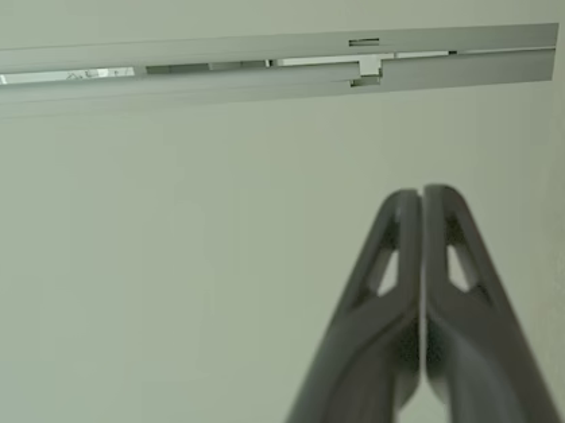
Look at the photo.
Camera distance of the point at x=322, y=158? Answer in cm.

84.0 centimeters

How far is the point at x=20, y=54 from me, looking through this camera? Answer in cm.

78.7 centimeters

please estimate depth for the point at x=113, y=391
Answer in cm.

110.8 centimeters

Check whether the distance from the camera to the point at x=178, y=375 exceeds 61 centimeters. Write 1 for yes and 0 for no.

1

